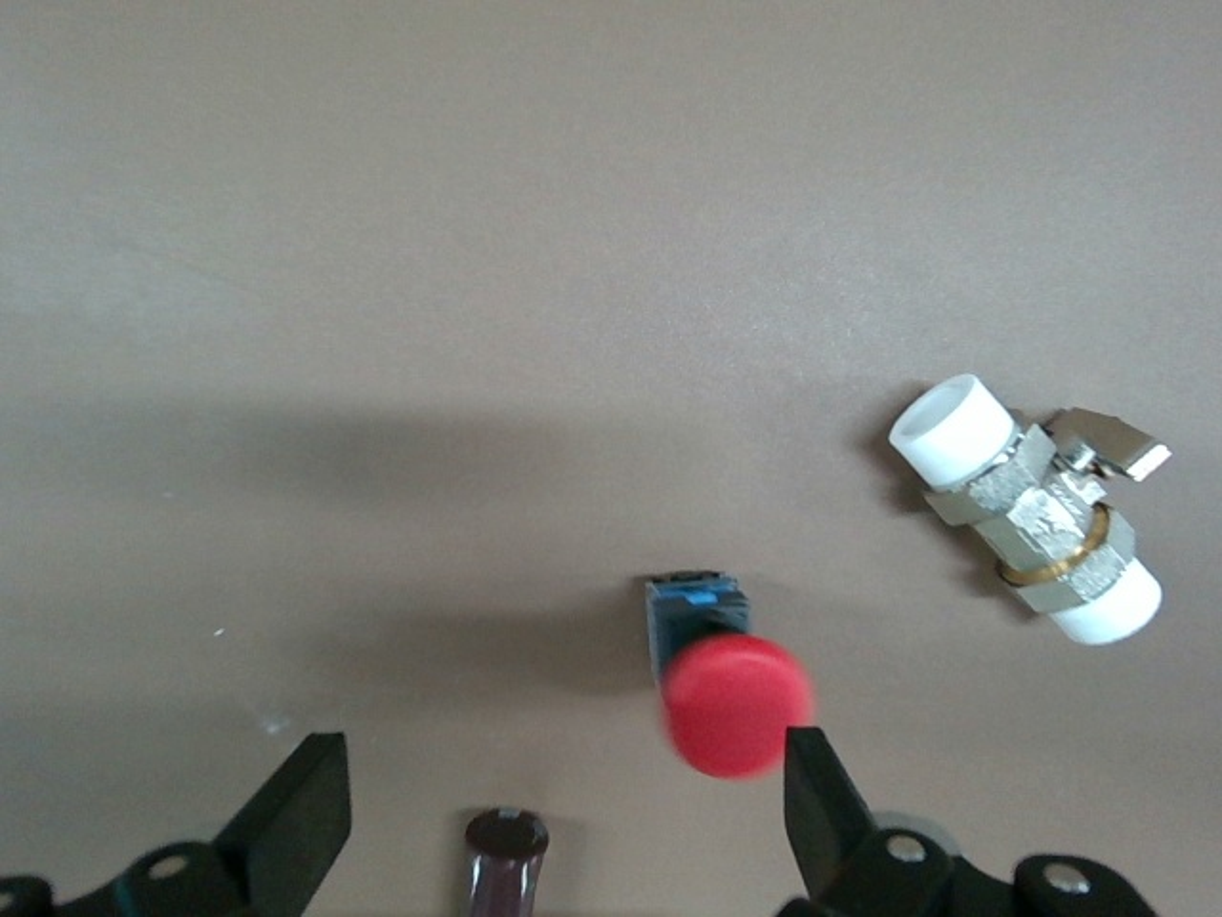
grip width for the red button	41 mm
